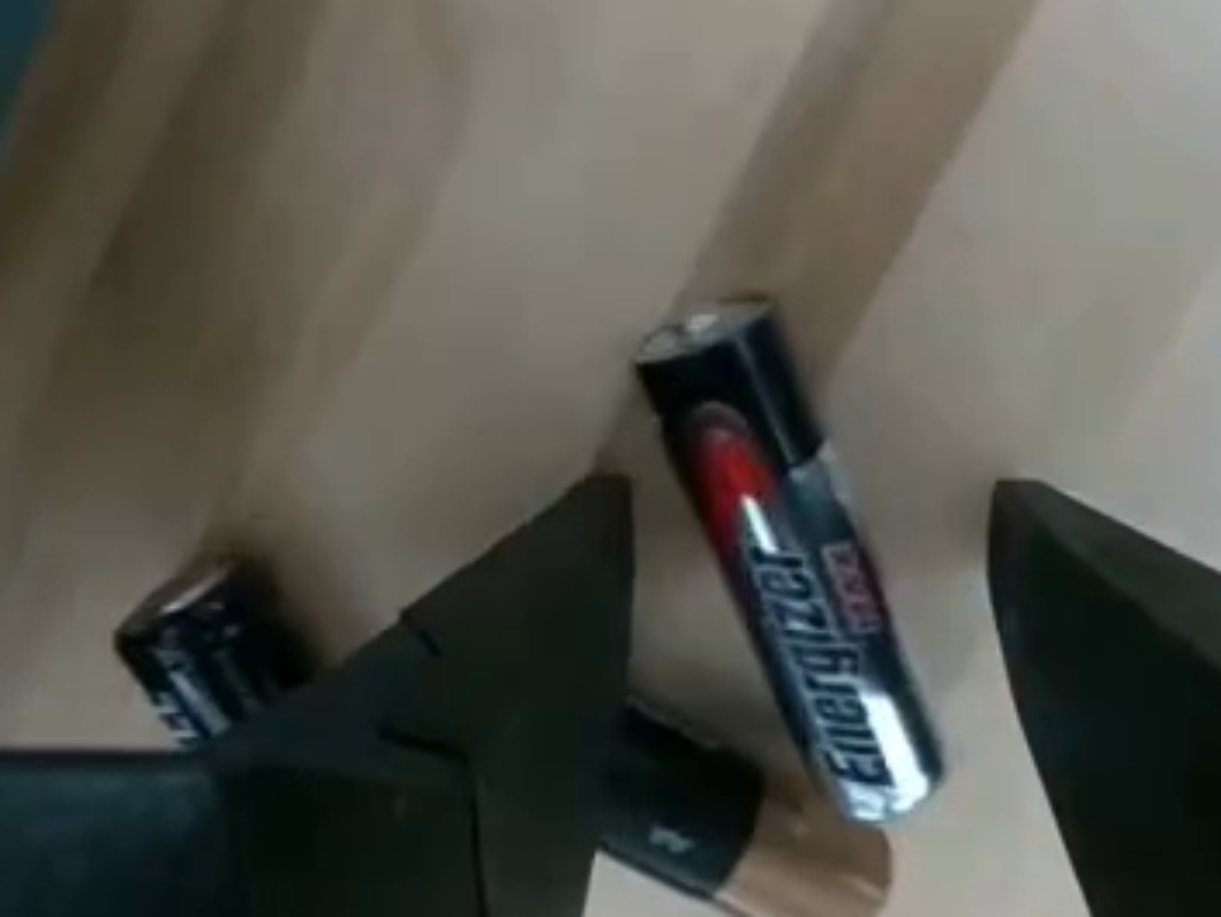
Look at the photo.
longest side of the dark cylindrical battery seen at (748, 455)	0.056m
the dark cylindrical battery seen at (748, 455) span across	0.013m
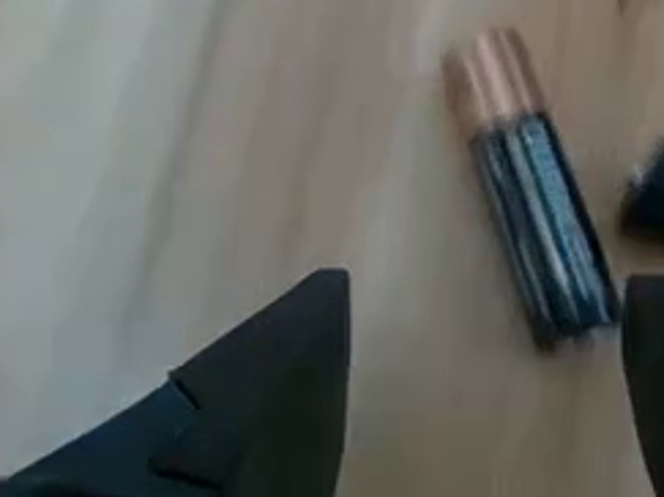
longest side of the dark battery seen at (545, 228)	0.049m
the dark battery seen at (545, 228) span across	0.013m
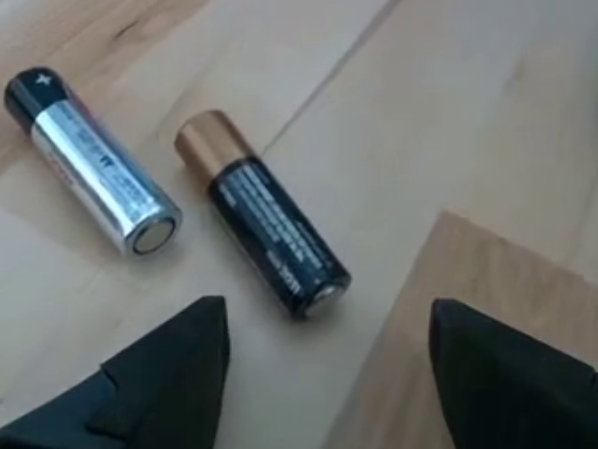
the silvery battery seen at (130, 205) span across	0.013m
